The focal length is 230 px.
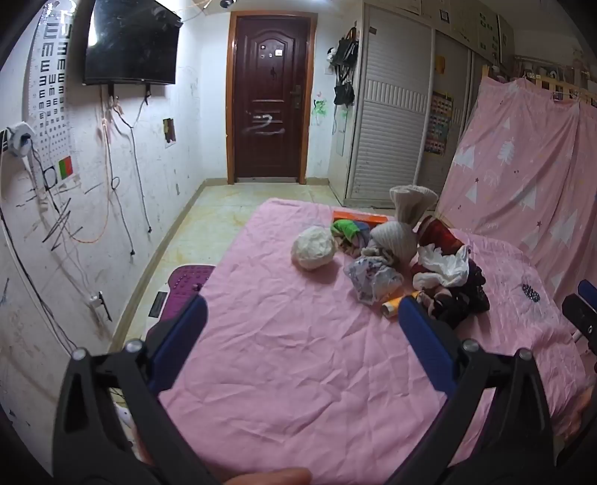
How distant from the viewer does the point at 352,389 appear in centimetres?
15.3

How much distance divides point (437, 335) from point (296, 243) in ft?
0.714

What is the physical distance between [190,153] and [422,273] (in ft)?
7.343

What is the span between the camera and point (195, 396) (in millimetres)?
134

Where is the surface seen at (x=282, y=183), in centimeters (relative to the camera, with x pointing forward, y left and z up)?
(263.2, 22.3, 61.0)

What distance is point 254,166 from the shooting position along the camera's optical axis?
8.253ft

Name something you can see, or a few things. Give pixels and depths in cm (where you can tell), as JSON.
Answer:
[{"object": "printed plastic wrapper", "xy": [371, 278], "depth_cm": 23.4}, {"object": "tied beige cloth bag", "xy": [403, 223], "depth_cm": 26.3}, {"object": "orange box", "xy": [360, 218]}, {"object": "pink sheet", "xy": [283, 335], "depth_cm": 19.6}, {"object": "white plastic bag", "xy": [443, 266], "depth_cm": 22.3}, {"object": "white crumpled ball", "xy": [312, 247], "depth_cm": 27.0}]

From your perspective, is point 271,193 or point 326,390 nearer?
point 326,390

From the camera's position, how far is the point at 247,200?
2.216 m

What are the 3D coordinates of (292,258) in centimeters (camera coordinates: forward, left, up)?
(29.6, 1.2, -2.9)

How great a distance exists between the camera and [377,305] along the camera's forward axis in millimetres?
234

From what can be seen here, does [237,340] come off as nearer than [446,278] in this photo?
Yes

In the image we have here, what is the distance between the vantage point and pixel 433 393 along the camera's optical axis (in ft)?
0.460

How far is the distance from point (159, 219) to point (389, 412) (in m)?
1.631

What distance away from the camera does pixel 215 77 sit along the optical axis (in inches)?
72.51

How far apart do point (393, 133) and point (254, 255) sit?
2026 millimetres

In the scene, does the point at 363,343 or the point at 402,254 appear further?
the point at 402,254

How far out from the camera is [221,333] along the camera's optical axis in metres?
0.191
